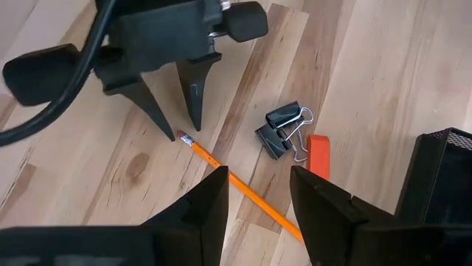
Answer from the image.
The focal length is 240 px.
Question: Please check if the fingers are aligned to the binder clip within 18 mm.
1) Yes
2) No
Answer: 2

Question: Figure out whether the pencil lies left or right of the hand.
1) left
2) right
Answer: 1

